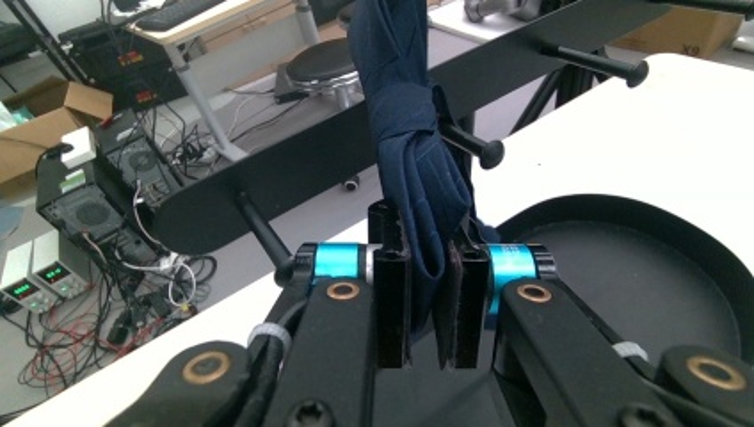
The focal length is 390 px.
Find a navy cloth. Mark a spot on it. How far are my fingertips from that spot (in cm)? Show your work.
Where the fingertips would meet: at (410, 239), depth ≈ 11.4 cm
Navy cloth: at (425, 182), depth ≈ 9.3 cm
Forward = object depth - fingertip depth = 9.3 - 11.4 = -2.1 cm
Right of the fingertips ≈ 0.2 cm
Down from the fingertips ≈ -1.5 cm
Straight-line distance = sqrt(forward^2 + right^2 + down^2) = sqrt((-2.1)^2 + 0.2^2 + (-1.5)^2) = 2.6 cm
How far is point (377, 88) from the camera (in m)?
0.105
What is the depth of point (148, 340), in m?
1.123
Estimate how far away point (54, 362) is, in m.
1.149
